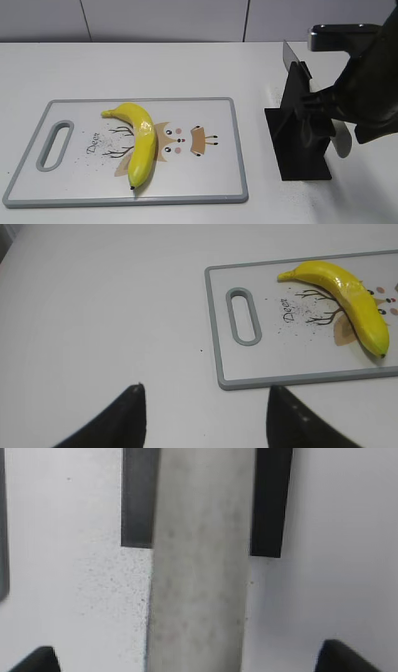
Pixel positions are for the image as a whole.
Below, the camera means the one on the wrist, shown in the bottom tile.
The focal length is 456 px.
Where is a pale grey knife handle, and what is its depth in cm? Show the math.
Pixel: (192, 660)
Edges: (150, 598), (246, 605)
Apparent size = sqrt((246 - 150)**2 + (605 - 598)**2) = 96 px
Real size ~ 2.0 cm
Distance = focal length * real size / apparent size = 456 * 2.0 / 96 = 9.5 cm
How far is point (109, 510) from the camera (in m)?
0.22
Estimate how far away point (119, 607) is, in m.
0.24
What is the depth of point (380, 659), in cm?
24.1
